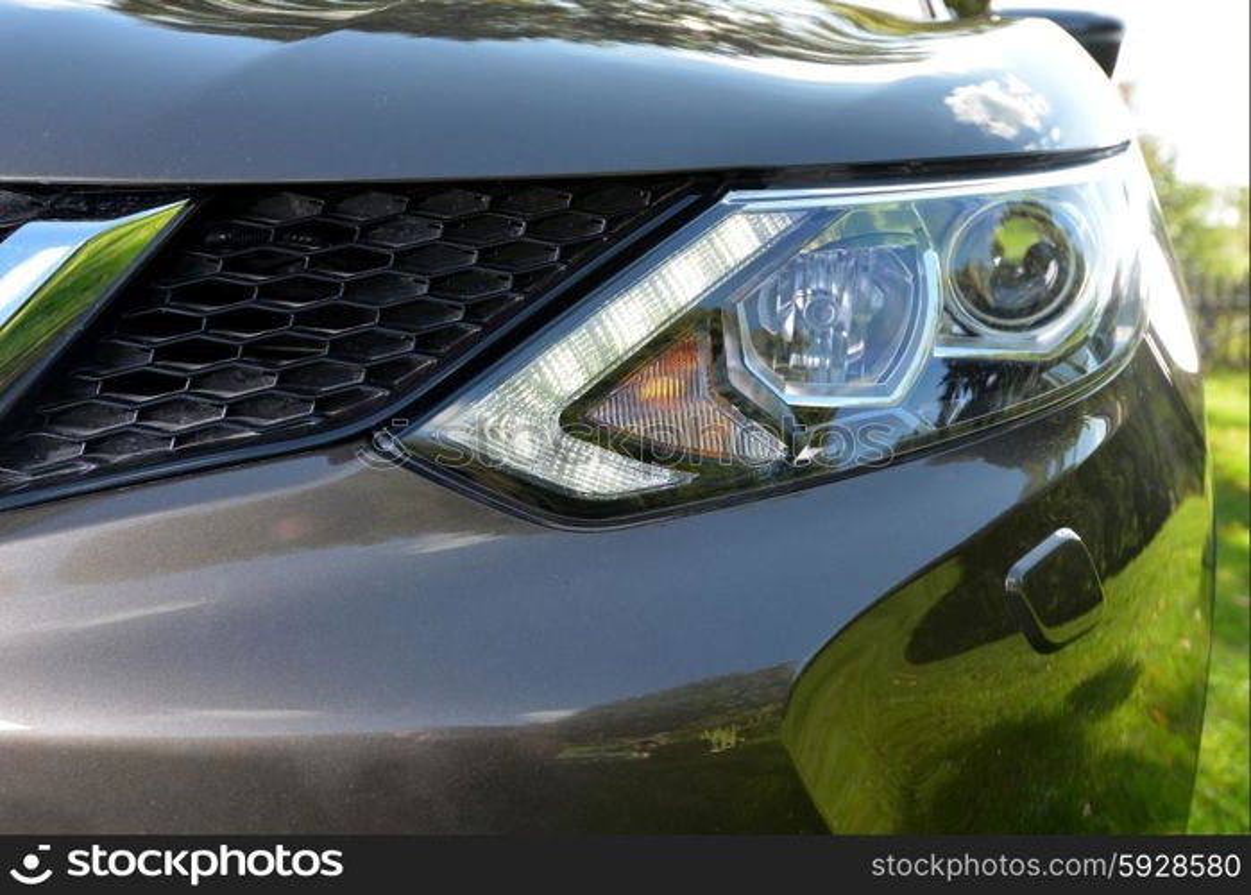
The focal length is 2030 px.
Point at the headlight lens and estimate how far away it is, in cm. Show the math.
Pixel: (809, 339)
Endpoints: (423, 457), (1131, 242)
Span in the image = sqrt((1131 - 423)**2 + (457 - 242)**2) = 740 px
True span ~ 53.0 cm
Depth = focal length * true span / span in the image = 2030 * 53.0 / 740 = 145.4 cm
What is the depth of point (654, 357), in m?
1.446
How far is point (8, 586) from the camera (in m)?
1.360
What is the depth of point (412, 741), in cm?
132.1
